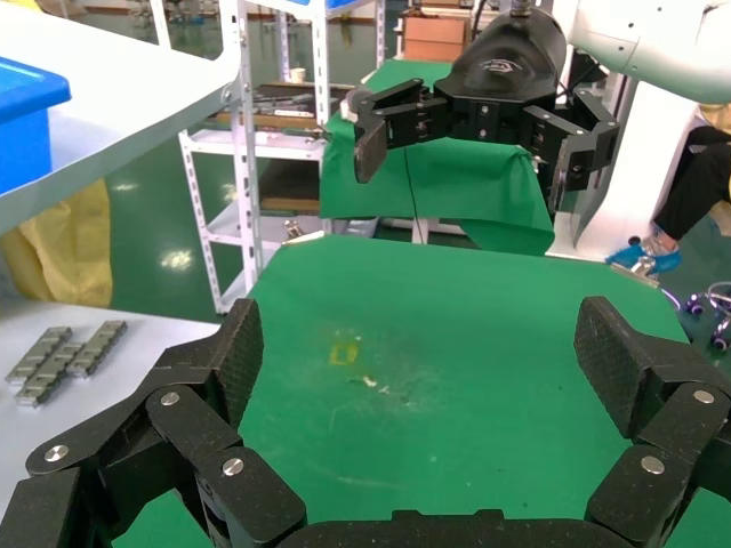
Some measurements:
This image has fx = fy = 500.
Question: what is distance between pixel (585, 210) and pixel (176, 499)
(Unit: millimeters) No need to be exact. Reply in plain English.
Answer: Roughly 1978 mm.

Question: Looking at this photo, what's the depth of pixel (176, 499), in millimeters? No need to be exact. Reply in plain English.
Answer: About 433 mm.

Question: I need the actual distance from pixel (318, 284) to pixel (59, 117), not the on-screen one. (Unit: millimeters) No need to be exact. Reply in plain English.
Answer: 373 mm

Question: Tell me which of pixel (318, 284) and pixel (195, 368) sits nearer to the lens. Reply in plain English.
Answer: Looks like pixel (195, 368).

